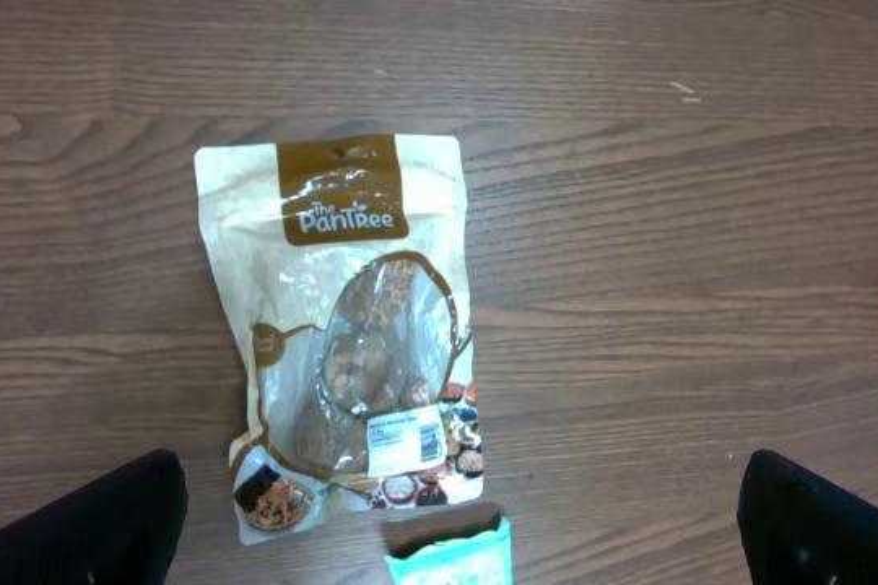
Q: How far sideways must you move the gripper to be aligned with the package at (334, 213)?
A: left by 6.7 centimetres
Q: How far does the printed white label at (407, 433) sit from the gripper fingertips?
A: roughly 22.6 centimetres
Q: From the fingertips, how far forward (along the gripper axis) is the package at (334, 213)?
A: roughly 21.5 centimetres
